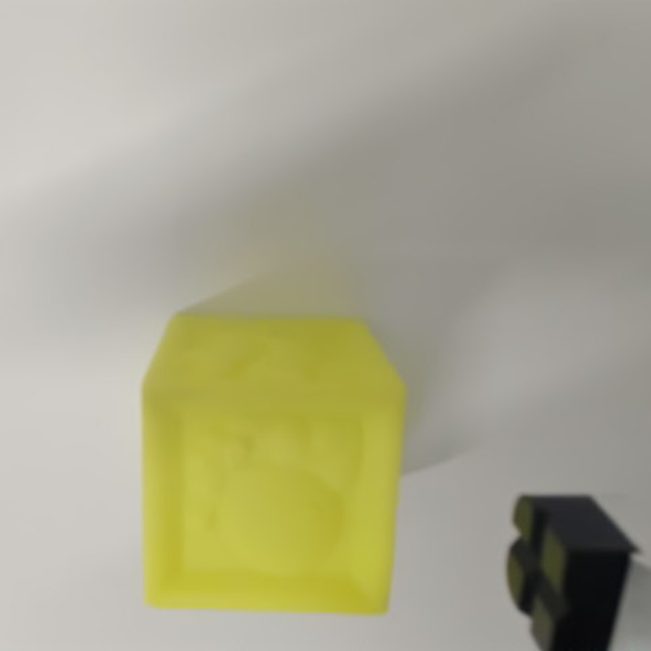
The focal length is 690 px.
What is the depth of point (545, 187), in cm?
18.0
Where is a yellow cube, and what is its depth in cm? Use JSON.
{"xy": [274, 414], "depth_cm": 14.1}
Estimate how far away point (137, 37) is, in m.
0.170
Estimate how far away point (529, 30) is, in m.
0.170
